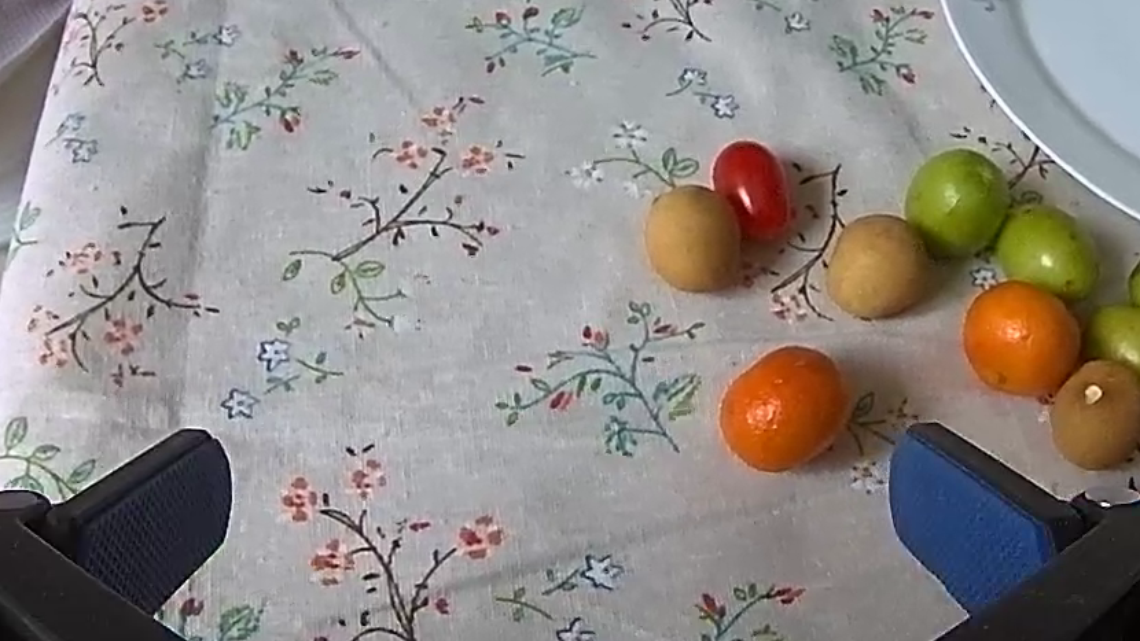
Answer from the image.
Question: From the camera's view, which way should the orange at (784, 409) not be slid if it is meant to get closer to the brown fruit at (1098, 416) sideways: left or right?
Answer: left

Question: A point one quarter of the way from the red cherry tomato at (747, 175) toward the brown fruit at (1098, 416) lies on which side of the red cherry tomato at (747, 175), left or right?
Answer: right

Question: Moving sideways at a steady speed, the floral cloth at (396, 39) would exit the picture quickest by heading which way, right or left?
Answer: left

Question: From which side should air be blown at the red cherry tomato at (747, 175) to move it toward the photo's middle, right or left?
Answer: right

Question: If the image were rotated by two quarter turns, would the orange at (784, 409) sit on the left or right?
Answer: left

